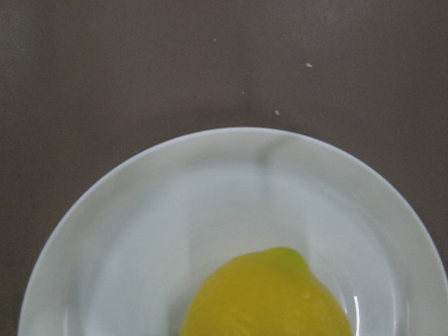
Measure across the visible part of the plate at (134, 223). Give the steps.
Real size ≈ 16.0 cm
Edge pixels: (53, 232), (427, 232)
Size in the image = 427 - 53 = 374 px
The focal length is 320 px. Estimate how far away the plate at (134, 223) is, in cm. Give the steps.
Depth = focal length * real size / size in the image = 320 * 16.0 / 374 = 13.7 cm
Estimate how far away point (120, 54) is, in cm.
15.2
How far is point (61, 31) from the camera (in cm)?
15.0
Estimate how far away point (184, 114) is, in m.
0.154
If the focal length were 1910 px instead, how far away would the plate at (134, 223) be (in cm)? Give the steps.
Depth = focal length * real size / size in the image = 1910 * 16.0 / 374 = 81.7 cm
